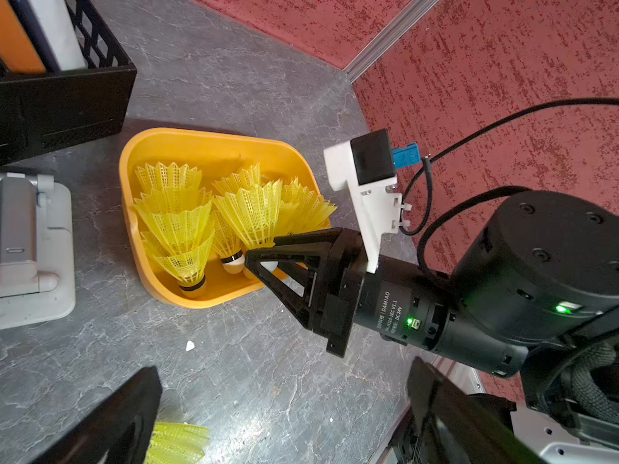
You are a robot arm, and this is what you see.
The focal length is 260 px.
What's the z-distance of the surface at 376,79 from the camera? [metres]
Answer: I'd estimate 0.773 metres.
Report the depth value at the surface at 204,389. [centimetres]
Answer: About 25.3 centimetres from the camera.
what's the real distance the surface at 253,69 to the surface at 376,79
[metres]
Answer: Straight line: 0.442 metres.
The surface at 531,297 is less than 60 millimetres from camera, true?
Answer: No
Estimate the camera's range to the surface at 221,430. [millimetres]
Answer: Estimated at 253 millimetres.
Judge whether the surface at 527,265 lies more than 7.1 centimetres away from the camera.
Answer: Yes
